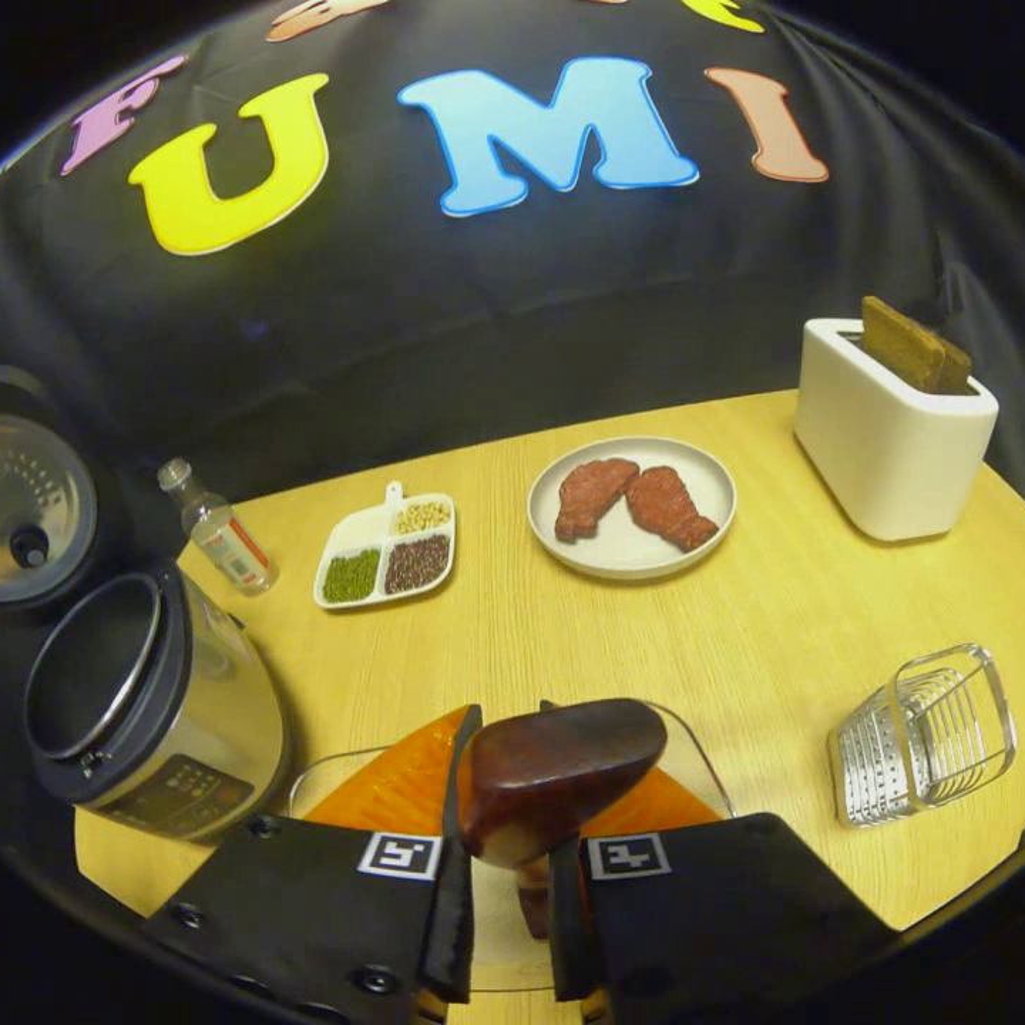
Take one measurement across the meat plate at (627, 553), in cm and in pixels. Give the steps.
True span ≈ 19.5 cm
Edges: (528, 508), (735, 508)
Span in pixels = 735 − 528 = 207 px
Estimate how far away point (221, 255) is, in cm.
41.2
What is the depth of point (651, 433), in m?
0.527
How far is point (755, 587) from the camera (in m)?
0.320
